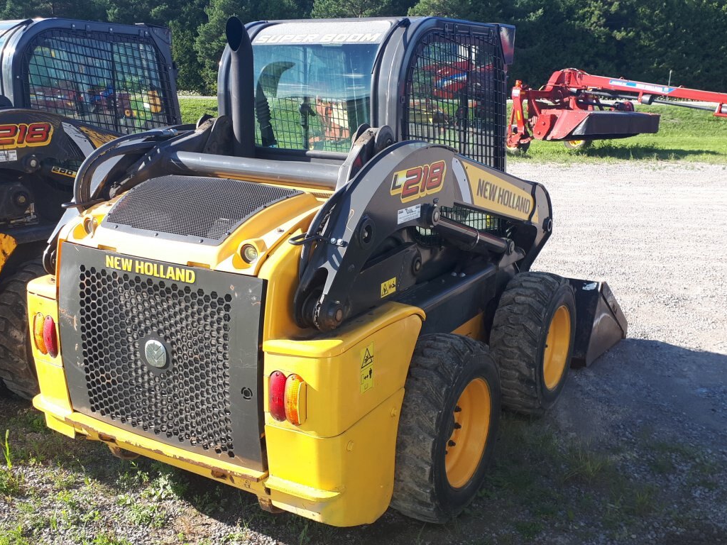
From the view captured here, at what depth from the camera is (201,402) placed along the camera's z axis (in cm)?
310

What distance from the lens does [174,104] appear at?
6.44 meters

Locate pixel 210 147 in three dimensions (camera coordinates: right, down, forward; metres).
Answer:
(-0.83, -0.67, 4.20)

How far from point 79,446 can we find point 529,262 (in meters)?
3.01

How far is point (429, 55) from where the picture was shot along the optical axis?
13.7 feet

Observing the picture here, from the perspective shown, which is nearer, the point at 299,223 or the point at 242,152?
the point at 299,223

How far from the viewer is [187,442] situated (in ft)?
10.4

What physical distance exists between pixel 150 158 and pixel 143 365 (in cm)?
119

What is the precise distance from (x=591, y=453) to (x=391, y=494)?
4.83ft

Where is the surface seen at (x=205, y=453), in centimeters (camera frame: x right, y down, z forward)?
(-64, 73, 312)

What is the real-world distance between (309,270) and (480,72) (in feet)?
7.47

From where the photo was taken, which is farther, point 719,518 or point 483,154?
point 483,154

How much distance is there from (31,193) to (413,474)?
123 inches

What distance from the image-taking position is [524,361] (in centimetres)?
437

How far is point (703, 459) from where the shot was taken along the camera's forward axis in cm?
425

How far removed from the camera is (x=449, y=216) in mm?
4275

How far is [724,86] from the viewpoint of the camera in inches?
1552

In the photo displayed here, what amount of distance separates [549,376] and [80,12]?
43702 mm

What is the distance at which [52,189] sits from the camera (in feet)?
16.6

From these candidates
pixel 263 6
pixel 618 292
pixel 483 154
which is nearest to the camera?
pixel 483 154

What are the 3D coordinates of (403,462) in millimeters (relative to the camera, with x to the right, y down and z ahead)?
(170, 803, 3279)

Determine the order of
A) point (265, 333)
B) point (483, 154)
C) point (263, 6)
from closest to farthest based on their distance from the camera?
point (265, 333)
point (483, 154)
point (263, 6)

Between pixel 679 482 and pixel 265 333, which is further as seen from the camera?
pixel 679 482
